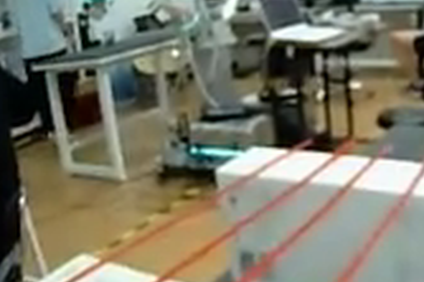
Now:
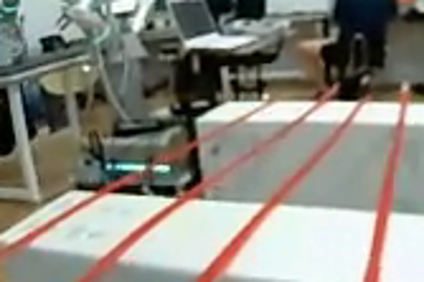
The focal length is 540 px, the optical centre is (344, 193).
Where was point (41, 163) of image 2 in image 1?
[129, 143]
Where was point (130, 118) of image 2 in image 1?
[218, 104]
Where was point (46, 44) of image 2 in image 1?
[140, 23]
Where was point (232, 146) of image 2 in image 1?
[247, 198]
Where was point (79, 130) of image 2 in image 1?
[168, 111]
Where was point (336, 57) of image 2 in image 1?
out of view
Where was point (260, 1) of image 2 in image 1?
out of view
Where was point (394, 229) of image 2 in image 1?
out of view
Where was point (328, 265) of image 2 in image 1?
out of view
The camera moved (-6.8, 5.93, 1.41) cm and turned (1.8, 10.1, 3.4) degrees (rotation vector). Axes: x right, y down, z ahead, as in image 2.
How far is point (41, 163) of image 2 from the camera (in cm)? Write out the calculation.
Match in image 1: (129, 143)
Lens distortion: too large to triangulate
Estimated depth ≈ 345.4 cm
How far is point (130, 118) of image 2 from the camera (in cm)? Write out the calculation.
Match in image 1: (218, 104)
Lens distortion: too large to triangulate
Estimated depth ≈ 283.1 cm
